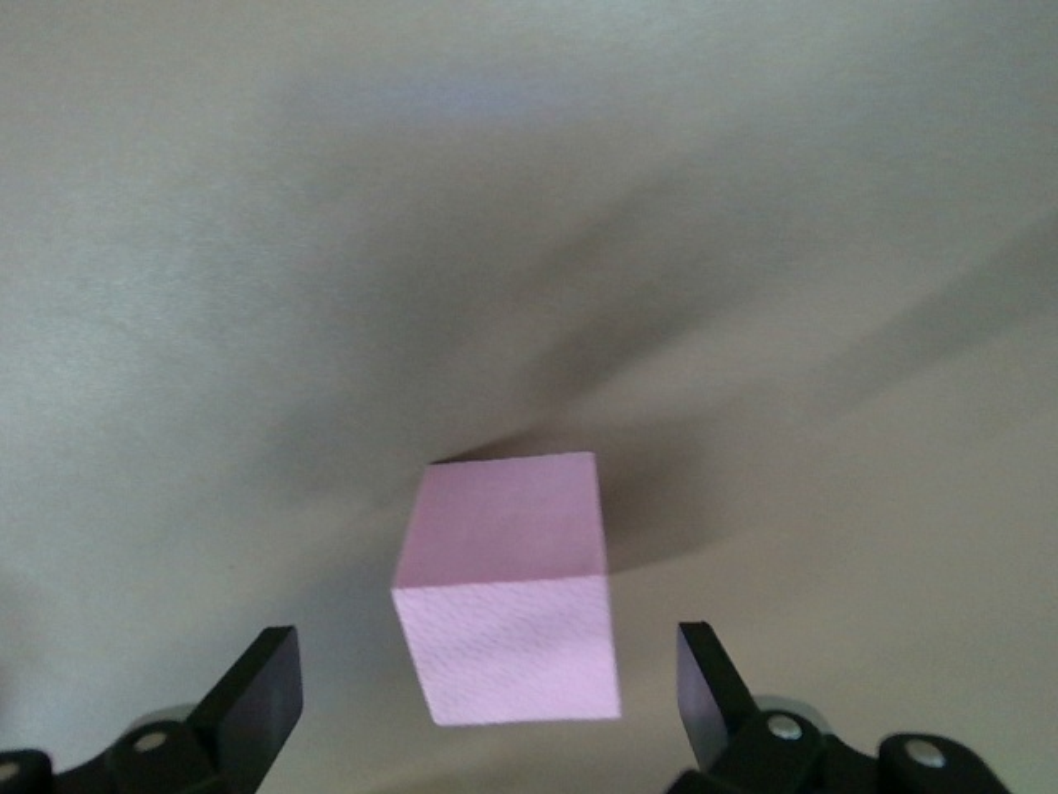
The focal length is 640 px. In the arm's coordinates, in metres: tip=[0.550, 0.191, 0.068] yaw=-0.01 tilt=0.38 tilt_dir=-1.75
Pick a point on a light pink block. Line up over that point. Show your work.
Light pink block: at (501, 594)
Where the gripper would land: (497, 587)
Error right in the image ≈ 0.002 m
Error up in the image ≈ 0.000 m
Image right, in the arm's axes = (cos(yaw), sin(yaw)) = (cos(-0.01), sin(-0.01)) = (1.000, -0.010)
Image up, in the arm's axes = (-sin(yaw), cos(yaw)) = (0.010, 1.000)
Move = error right · image right + error up · image up = 0.002 · (1.000, -0.010) + 0.000 · (0.010, 1.000) = (0.002, 0.000) m
Target = tip + move = (0.550, 0.191) + (0.002, 0.000) = (0.552, 0.191) m
Length of the move = √(0.002² + 0.000²) = 0.002 m
Lined up to begin with (within 0.02 m)? 0.002 < 0.02, so yes
